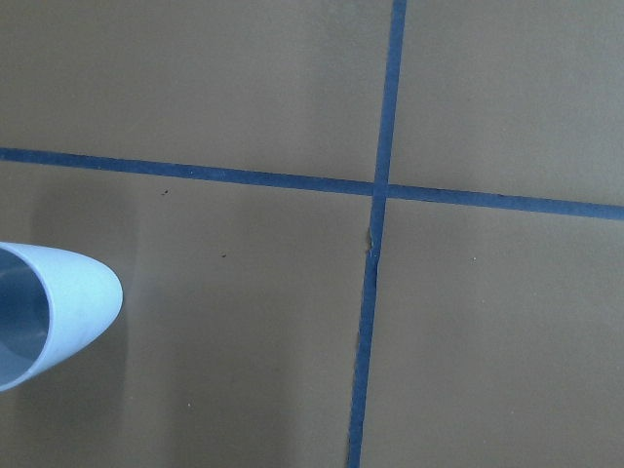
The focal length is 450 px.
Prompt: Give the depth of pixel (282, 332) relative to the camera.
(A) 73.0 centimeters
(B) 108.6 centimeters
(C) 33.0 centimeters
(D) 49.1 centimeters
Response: (C) 33.0 centimeters

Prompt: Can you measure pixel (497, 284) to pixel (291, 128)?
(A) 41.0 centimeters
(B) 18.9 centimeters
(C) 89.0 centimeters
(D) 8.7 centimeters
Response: (B) 18.9 centimeters

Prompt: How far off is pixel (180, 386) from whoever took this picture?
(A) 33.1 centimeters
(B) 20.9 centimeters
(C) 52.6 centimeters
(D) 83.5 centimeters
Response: (A) 33.1 centimeters

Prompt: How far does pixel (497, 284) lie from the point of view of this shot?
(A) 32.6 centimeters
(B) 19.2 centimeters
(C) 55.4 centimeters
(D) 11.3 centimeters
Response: (A) 32.6 centimeters

